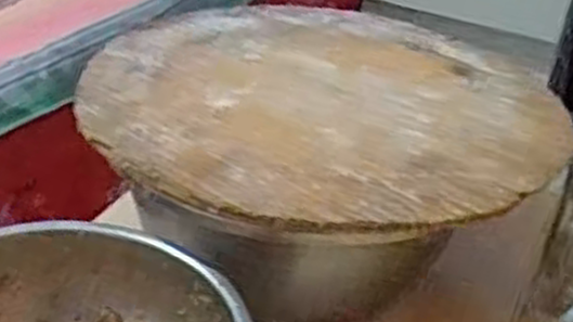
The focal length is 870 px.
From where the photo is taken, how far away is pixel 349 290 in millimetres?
603

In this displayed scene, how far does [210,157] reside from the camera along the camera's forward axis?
57.8 cm

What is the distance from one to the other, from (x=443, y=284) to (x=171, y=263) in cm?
22.6

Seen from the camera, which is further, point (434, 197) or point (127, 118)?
point (127, 118)

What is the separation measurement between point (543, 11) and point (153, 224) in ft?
4.445

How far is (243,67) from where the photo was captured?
2.296ft

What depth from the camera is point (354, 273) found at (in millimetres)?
599

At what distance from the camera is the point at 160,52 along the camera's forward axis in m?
0.712

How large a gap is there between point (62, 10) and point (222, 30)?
21.01 inches

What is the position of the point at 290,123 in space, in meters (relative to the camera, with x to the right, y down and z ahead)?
(0.002, -0.026, 0.628)

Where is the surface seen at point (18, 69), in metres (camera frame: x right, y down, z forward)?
(-0.327, -0.111, 1.054)

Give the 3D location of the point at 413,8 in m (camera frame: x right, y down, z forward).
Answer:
(0.260, -0.314, 1.881)

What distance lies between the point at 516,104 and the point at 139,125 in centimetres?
28.7

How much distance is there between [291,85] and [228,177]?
0.473 feet

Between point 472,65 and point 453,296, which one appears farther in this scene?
point 472,65

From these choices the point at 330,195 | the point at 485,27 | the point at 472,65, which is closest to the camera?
the point at 330,195

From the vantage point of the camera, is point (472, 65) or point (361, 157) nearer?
point (361, 157)

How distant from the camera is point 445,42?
79.9cm

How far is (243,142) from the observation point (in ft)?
1.961

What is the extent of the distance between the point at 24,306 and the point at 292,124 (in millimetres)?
227

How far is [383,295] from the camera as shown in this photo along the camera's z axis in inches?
24.88

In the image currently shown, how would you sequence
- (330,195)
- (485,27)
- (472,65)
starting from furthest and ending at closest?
(485,27) > (472,65) > (330,195)

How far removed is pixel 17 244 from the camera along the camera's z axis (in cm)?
56.8
